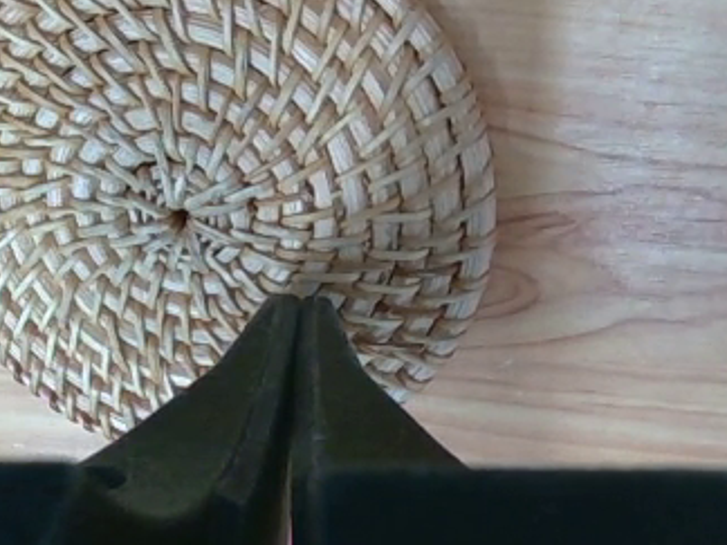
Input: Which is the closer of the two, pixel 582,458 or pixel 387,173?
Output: Pixel 387,173 is closer to the camera.
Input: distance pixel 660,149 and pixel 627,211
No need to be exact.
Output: Straight line: 0.01m.
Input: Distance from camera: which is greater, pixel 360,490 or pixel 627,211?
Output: pixel 627,211
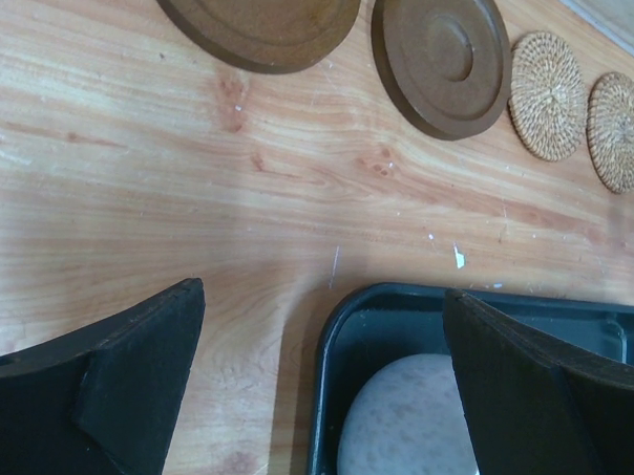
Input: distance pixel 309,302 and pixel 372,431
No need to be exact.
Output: Straight line: 0.07m.
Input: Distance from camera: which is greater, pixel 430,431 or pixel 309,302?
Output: pixel 309,302
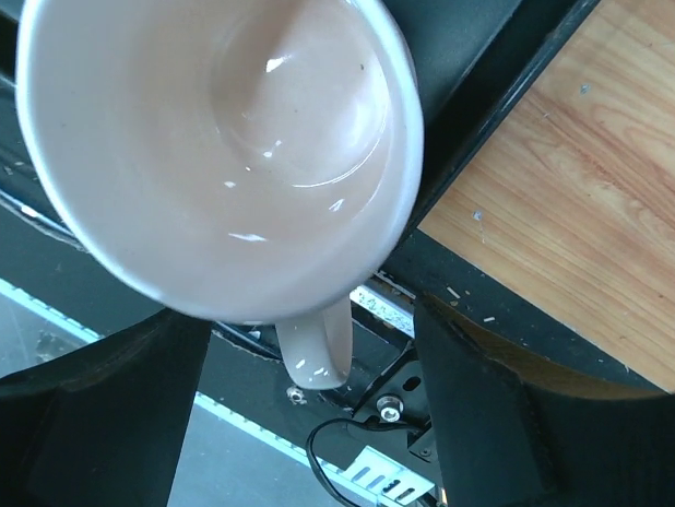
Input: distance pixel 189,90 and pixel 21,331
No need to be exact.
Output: Straight line: 0.21m.
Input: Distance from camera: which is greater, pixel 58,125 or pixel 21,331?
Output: pixel 21,331
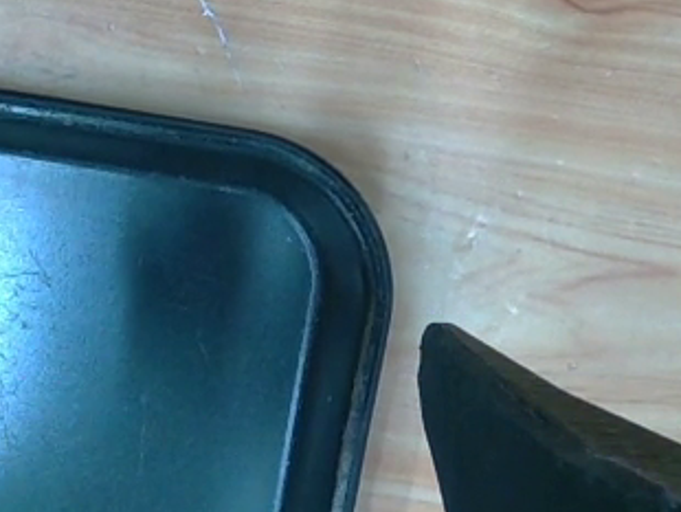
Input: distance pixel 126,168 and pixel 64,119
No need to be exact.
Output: Straight line: 0.03m.
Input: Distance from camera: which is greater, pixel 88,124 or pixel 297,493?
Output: pixel 297,493
